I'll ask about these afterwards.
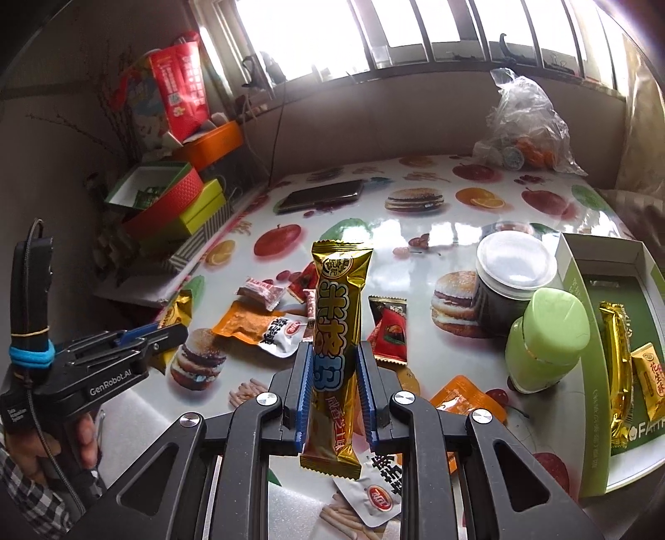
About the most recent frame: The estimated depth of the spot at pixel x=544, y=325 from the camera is 4 inches.
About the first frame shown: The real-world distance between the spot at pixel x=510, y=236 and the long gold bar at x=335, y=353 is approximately 7 inches.
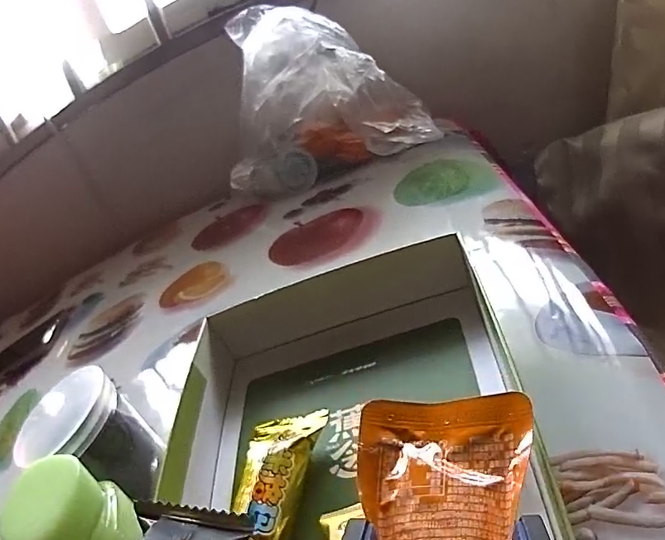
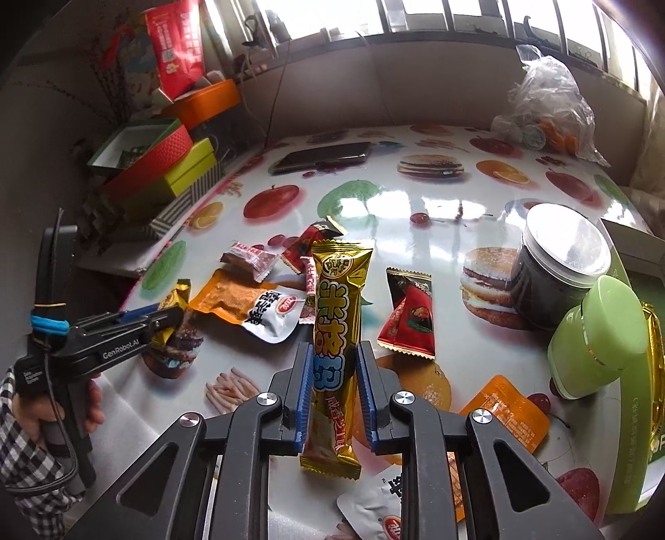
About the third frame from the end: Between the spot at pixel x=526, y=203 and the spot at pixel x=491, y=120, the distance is 8 inches.
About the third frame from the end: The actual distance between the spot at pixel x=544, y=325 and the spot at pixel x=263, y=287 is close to 11 inches.
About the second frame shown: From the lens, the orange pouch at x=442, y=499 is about 5 inches away.
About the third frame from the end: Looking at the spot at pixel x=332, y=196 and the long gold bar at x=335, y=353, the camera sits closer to the long gold bar at x=335, y=353.
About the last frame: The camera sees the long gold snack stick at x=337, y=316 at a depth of 5 inches.
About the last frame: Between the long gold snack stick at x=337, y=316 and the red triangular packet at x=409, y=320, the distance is 2 inches.
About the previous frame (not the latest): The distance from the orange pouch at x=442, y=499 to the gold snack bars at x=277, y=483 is 3 inches.
